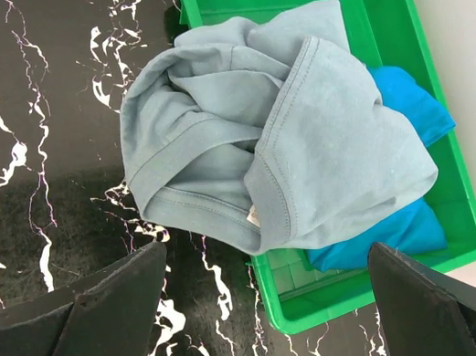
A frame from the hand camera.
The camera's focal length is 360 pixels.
If the robot picked up the crumpled dusty grey-blue t-shirt at (284,138) and set it down at the bright blue t-shirt at (389,230), would the object move farther from the camera or closer to the camera? farther
Which direction, right or left, gets the bright blue t-shirt at (389,230) over to the crumpled dusty grey-blue t-shirt at (284,138)? left
Up or down in the image: which way must the bright blue t-shirt at (389,230) move to reach the crumpled dusty grey-blue t-shirt at (284,138)? up
